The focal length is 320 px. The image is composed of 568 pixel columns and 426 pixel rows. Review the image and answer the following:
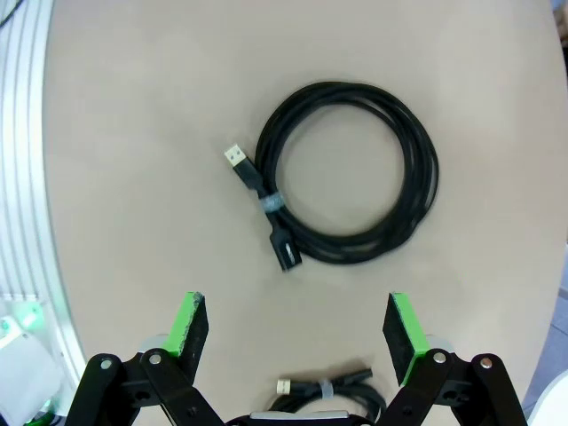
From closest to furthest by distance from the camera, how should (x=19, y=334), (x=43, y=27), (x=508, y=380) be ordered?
(x=508, y=380)
(x=43, y=27)
(x=19, y=334)

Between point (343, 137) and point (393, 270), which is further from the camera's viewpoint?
point (393, 270)

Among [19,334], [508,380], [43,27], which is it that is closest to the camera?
[508,380]

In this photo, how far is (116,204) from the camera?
0.241m

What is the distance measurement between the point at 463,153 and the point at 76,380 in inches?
25.32

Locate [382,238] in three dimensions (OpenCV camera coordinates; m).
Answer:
(0.082, 0.015, 0.264)

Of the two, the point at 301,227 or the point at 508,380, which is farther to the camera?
the point at 301,227

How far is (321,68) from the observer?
242 millimetres

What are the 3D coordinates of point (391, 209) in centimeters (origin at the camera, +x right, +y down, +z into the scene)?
(9.2, -0.9, 26.8)

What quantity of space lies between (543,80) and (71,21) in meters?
0.507

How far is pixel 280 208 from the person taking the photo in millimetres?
240

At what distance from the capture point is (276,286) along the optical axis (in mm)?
269

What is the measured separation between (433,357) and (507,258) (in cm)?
28.2

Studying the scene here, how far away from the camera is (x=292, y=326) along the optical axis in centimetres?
27.8

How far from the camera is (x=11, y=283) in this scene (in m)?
0.375

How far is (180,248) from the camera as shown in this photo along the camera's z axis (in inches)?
9.99

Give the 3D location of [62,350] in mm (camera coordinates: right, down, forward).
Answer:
(-362, 211, 404)

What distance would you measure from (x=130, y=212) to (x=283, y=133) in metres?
0.138

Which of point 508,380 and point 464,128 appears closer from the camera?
point 508,380

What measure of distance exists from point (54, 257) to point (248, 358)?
12.82 inches

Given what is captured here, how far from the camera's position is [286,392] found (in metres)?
0.284

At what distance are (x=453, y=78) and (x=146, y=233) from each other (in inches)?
12.14

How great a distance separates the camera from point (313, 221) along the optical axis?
0.862 feet
